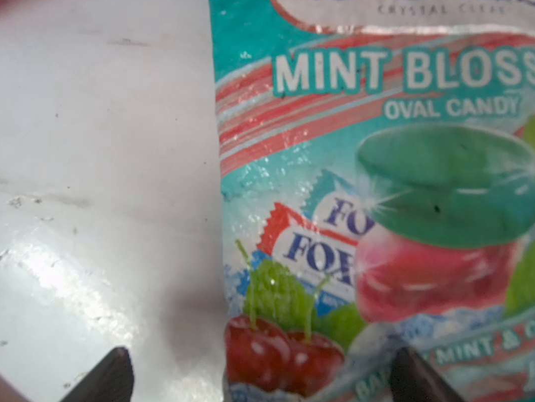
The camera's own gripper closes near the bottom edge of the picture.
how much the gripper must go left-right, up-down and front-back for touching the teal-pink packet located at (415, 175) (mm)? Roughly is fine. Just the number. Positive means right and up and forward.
40, 49, 18
